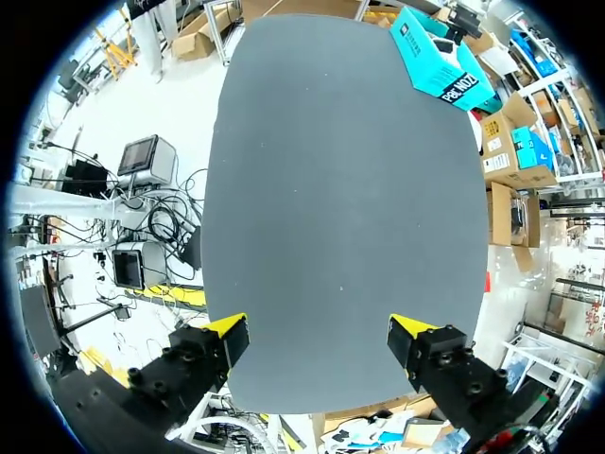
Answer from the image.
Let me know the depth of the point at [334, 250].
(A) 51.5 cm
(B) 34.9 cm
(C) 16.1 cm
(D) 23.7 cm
(B)
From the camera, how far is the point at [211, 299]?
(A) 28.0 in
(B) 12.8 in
(B)
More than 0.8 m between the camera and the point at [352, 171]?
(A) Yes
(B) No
(B)
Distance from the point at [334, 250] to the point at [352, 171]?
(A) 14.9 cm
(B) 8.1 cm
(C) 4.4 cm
(A)
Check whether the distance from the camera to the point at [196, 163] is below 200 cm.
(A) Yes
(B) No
(A)
